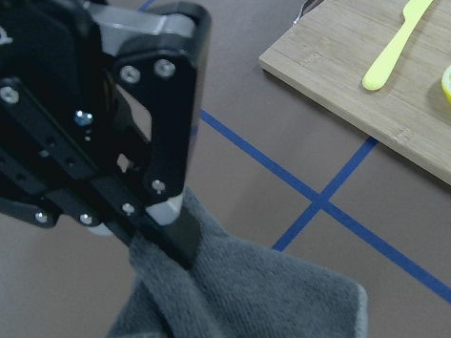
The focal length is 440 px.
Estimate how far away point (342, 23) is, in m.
0.495
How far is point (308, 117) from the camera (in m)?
0.461
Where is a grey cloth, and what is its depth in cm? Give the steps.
Position in the image: (254, 308)
Endpoints: (137, 280), (355, 282)
Span in the image = √((355 - 137)² + (282 - 280)²) = 218 px
True span ≈ 8.9 cm
Distance = focal length · true span / span in the image = 440 · 8.9 / 218 = 18.0 cm
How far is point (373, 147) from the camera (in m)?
0.421
